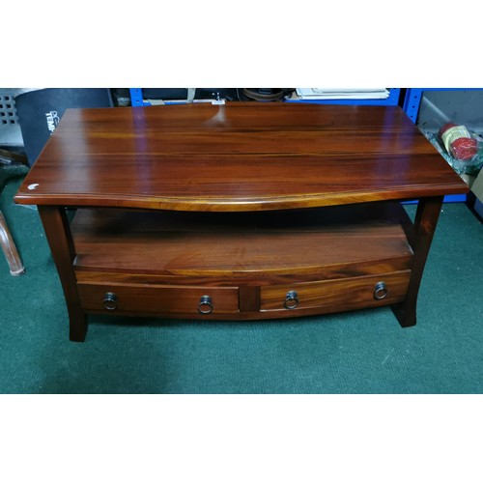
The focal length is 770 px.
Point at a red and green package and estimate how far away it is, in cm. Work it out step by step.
Location: (458, 142)
Edge pixels: (443, 126), (473, 156)
Span in pixels = √((473 − 443)² + (156 − 126)²) = 42 px
Actual span ≈ 14.3 cm
Distance = focal length × actual span / span in pixels = 770 × 14.3 / 42 = 262.2 cm
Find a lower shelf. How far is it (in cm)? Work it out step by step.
Location: (242, 261)
Edge pixels: (74, 267), (411, 258)
Span in pixels = √((411 − 74)² + (267 − 258)²) = 337 px
Actual span ≈ 86.4 cm
Distance = focal length × actual span / span in pixels = 770 × 86.4 / 337 = 197.4 cm
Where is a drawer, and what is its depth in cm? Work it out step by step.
Location: (158, 299)
Edge pixels: (79, 296), (238, 301)
Span in pixels = √((238 − 79)² + (301 − 296)²) = 159 px
Actual span ≈ 40.6 cm
Distance = focal length × actual span / span in pixels = 770 × 40.6 / 159 = 196.6 cm
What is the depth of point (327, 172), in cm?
183.3
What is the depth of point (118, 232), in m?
2.02
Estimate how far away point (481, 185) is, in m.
2.51
